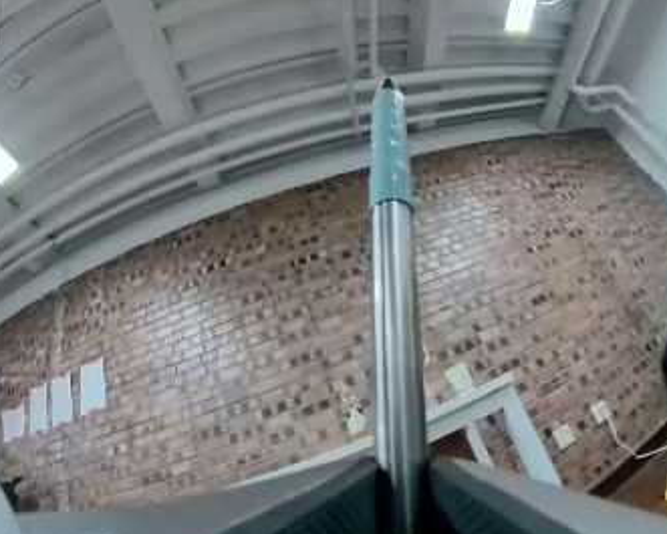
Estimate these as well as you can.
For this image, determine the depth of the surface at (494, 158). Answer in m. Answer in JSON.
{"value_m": 2.07}
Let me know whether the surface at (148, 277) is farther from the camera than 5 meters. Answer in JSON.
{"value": false}
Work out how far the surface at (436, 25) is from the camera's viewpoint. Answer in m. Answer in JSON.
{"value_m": 1.67}
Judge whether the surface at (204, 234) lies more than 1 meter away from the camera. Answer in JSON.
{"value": true}
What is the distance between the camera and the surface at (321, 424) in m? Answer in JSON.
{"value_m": 1.26}
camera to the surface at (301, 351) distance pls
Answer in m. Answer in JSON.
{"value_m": 1.47}
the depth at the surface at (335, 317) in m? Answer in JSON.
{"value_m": 1.54}
